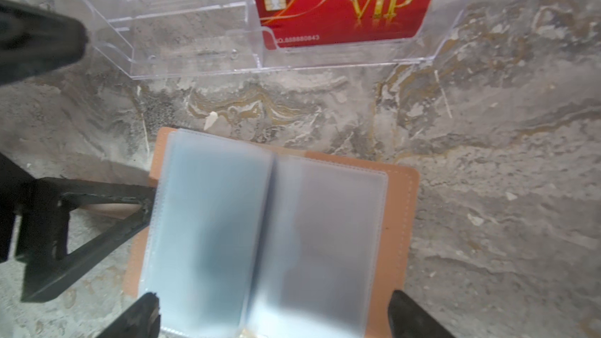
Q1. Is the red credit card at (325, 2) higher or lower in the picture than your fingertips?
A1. higher

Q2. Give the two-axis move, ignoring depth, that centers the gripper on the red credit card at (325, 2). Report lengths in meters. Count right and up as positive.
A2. (+0.029, +0.105)

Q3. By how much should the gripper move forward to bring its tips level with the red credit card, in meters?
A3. 0.082

